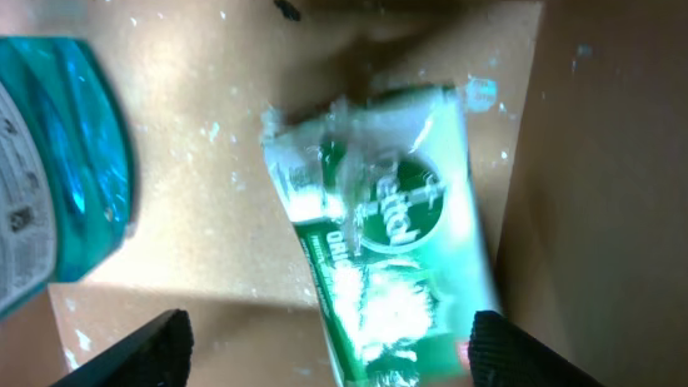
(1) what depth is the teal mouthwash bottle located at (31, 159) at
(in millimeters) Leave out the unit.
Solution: 106
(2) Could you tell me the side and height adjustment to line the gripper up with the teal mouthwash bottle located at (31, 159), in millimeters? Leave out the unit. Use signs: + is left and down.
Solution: (77, -33)
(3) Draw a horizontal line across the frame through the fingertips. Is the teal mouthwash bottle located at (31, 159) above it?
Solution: yes
